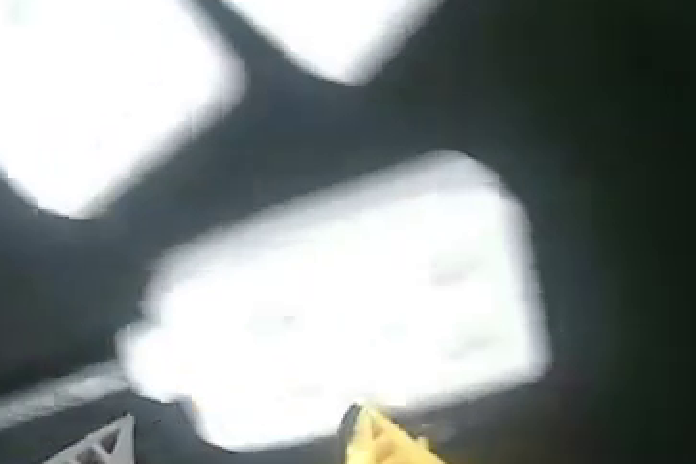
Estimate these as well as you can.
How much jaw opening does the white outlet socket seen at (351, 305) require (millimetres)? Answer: ~35 millimeters
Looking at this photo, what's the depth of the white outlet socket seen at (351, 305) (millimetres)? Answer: ~137 millimeters
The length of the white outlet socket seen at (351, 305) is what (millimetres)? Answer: ~66 millimeters
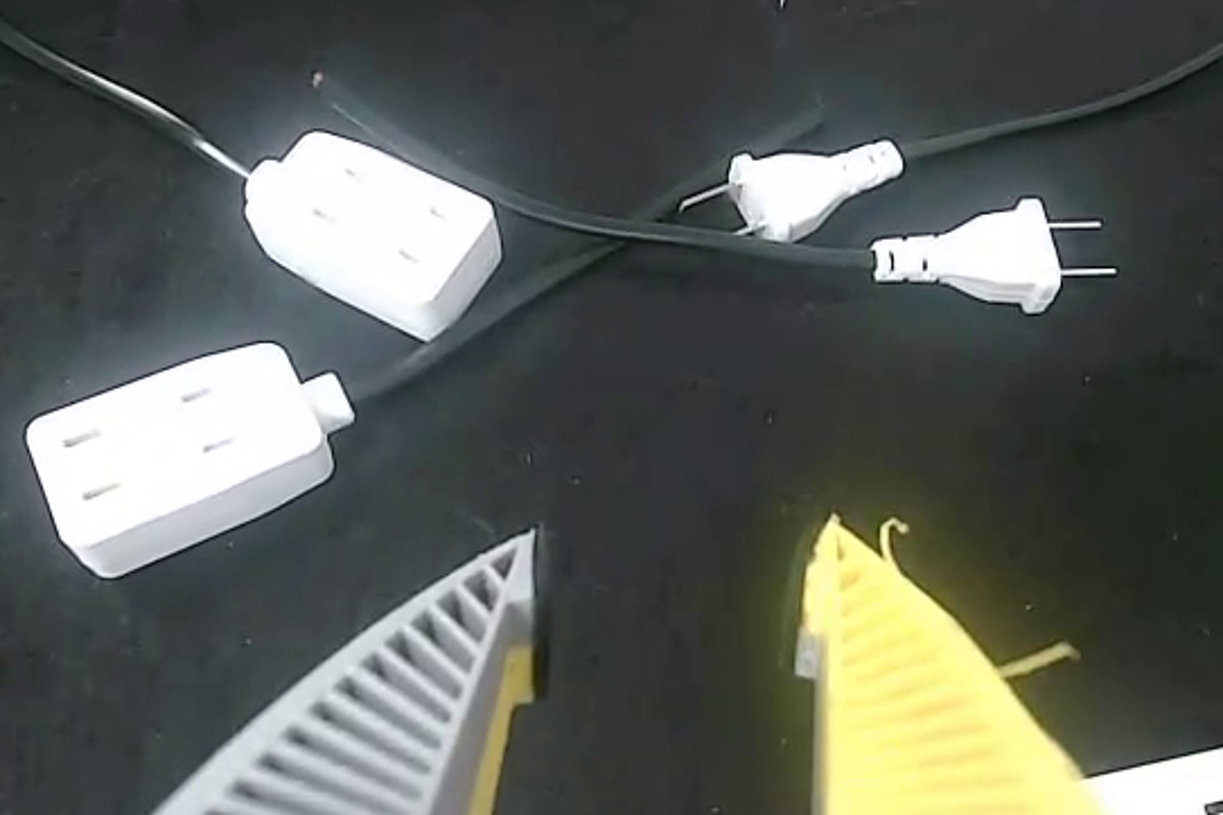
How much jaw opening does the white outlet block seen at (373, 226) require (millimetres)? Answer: ~32 millimeters
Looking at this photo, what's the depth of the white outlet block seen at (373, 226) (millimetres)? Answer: ~215 millimeters
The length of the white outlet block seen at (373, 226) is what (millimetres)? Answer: ~57 millimeters
